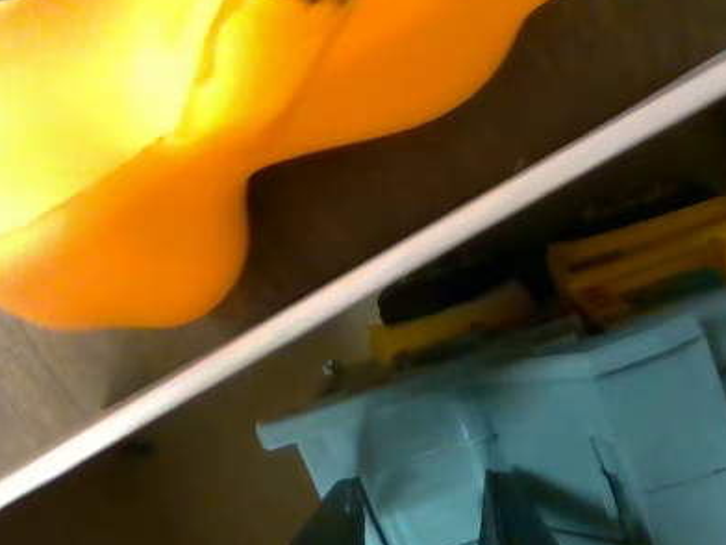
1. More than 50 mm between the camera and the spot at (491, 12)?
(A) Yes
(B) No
(A)
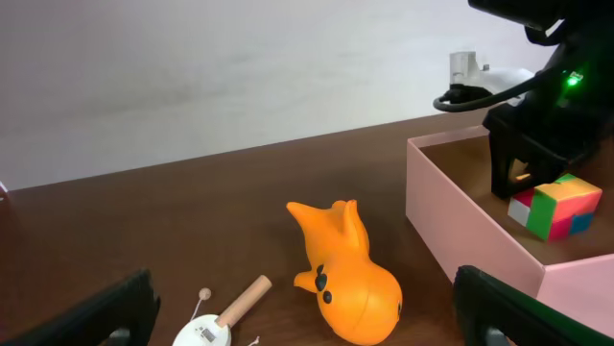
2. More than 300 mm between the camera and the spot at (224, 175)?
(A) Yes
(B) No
(A)
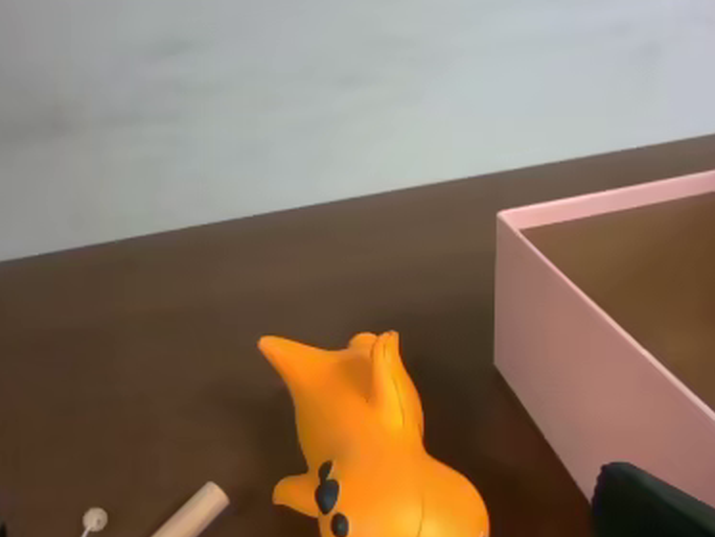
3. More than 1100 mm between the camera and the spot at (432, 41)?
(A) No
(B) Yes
(A)
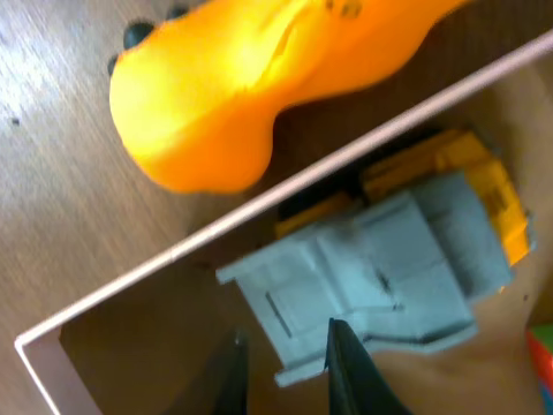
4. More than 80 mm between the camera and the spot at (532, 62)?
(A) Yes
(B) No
(A)
